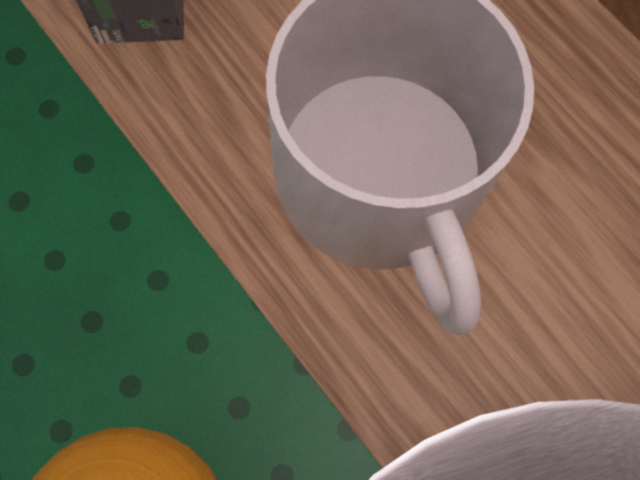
camera depth of the mug at pixel 397,133	0.327 m
extra camera distance the point at 584,407 compared to the point at 119,467	0.042 m
depth at the point at 267,223	0.319 m
